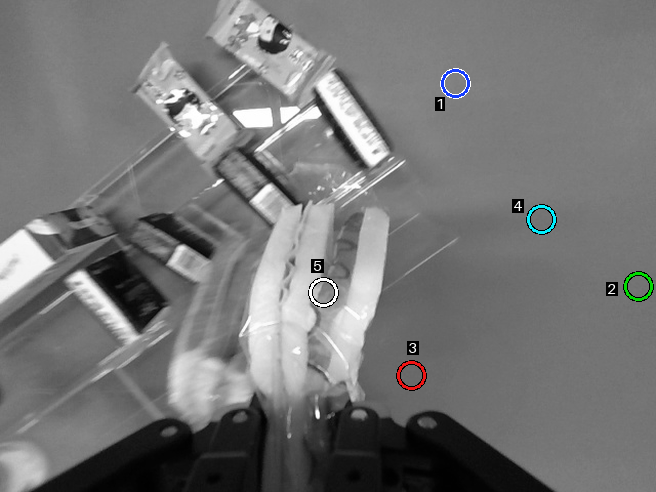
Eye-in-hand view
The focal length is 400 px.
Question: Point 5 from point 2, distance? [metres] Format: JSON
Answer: {"answer_m": 0.461}

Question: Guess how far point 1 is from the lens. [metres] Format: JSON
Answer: {"answer_m": 0.416}

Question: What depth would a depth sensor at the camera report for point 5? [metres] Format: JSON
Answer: {"answer_m": 0.154}

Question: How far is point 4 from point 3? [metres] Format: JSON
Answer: {"answer_m": 0.235}

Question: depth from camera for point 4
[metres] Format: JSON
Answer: {"answer_m": 0.439}

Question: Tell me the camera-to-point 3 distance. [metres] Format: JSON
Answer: {"answer_m": 0.476}

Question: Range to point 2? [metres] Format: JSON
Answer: {"answer_m": 0.448}

